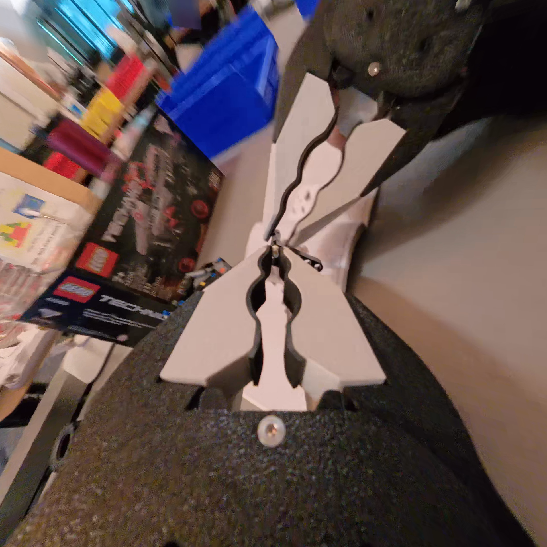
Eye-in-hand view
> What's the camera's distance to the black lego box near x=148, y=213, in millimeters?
298 millimeters
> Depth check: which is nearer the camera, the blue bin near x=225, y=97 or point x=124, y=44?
the blue bin near x=225, y=97
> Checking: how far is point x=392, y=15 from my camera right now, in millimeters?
113 millimeters
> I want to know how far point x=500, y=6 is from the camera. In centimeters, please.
14.4 centimeters
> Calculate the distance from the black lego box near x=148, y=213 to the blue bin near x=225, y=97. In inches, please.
9.3 inches
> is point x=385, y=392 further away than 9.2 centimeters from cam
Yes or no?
no
